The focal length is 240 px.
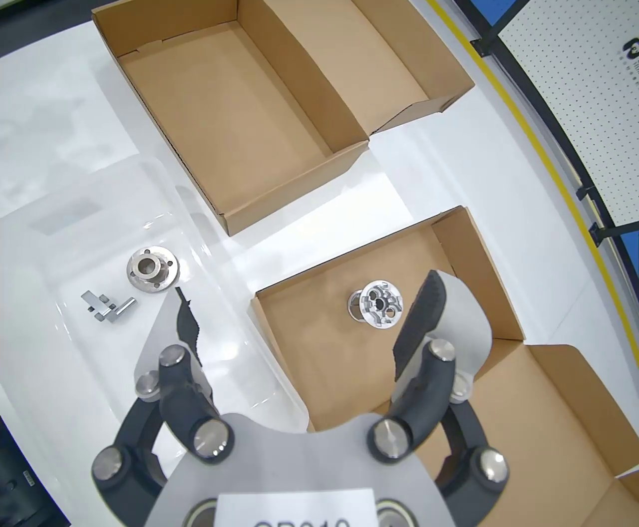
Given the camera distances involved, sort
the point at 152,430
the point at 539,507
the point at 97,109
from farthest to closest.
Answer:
1. the point at 97,109
2. the point at 539,507
3. the point at 152,430

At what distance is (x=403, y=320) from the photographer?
1.152 feet

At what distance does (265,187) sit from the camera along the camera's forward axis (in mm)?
335

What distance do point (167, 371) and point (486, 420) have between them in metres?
0.360

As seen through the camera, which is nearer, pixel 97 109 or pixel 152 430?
pixel 152 430

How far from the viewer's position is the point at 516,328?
32.4 cm

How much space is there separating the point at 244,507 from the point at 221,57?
1.618 feet

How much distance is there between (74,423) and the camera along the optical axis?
0.811 feet

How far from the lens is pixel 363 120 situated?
0.315 metres

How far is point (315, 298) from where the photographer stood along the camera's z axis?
0.330m

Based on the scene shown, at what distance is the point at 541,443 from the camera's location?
0.272 metres

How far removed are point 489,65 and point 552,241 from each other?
1.241m

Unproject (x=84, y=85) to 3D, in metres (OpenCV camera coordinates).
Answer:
(-0.321, -0.258, 0.301)

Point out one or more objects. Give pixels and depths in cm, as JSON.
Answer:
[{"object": "spool", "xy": [377, 311], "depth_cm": 28.3}]

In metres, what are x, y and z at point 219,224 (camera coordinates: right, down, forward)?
(-0.123, -0.053, 0.315)

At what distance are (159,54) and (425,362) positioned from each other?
499 millimetres

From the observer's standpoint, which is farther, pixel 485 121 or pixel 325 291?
pixel 485 121

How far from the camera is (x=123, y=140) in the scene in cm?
30.1
